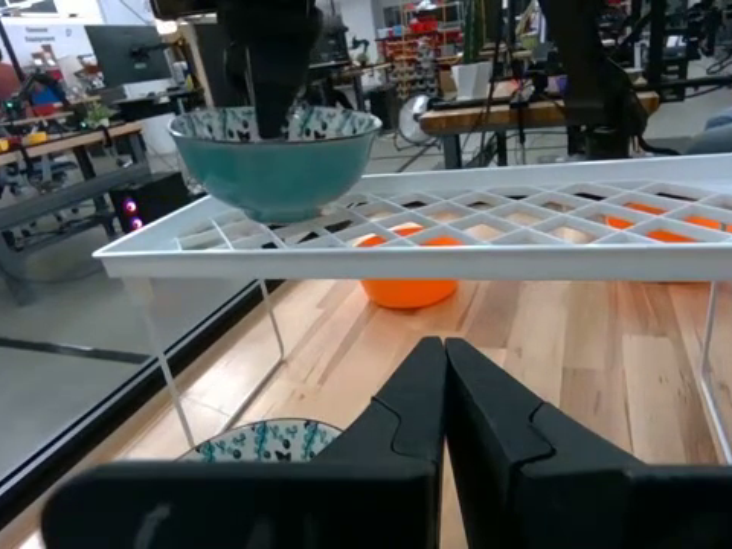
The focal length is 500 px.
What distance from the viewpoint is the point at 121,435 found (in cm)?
36.9

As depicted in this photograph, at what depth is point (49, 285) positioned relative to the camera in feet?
9.84

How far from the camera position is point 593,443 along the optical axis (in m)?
0.06

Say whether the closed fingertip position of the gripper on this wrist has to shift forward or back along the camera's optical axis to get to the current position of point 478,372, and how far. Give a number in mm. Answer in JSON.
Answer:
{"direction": "back", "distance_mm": 24}

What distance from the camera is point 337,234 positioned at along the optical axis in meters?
0.26

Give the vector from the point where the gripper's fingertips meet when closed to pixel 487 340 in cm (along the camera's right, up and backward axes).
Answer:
(7.9, -3.3, -28.3)

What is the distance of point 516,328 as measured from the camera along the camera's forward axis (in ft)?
1.30

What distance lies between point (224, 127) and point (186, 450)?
218 millimetres

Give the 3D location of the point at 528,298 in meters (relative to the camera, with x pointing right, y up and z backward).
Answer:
(0.147, -0.021, -0.436)

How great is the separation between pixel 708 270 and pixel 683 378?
18.0 cm

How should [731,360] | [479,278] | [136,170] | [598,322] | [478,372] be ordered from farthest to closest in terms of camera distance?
[136,170]
[598,322]
[731,360]
[479,278]
[478,372]

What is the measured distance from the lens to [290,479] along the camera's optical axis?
0.113 feet

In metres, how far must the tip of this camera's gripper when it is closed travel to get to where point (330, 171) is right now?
0.18

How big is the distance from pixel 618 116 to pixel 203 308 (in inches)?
22.43

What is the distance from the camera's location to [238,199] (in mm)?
263

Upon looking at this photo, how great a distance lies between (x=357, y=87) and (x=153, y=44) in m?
1.36

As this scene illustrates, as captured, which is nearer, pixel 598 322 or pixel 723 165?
pixel 723 165

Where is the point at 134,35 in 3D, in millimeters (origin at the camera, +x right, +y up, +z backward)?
(-1350, 1401, -3001)

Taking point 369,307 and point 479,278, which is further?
point 369,307

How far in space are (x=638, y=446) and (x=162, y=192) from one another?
350.4 centimetres

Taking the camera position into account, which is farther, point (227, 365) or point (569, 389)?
point (227, 365)

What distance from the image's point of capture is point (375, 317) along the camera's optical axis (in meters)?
0.45

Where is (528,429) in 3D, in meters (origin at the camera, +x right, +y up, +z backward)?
(0.022, -0.021, -0.064)

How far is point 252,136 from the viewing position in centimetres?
34.2

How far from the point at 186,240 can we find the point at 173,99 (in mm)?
3128

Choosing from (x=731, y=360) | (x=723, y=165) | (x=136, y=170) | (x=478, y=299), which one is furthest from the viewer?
(x=136, y=170)

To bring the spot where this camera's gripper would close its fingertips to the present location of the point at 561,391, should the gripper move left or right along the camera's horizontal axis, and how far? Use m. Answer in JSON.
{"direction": "right", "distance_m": 0.114}
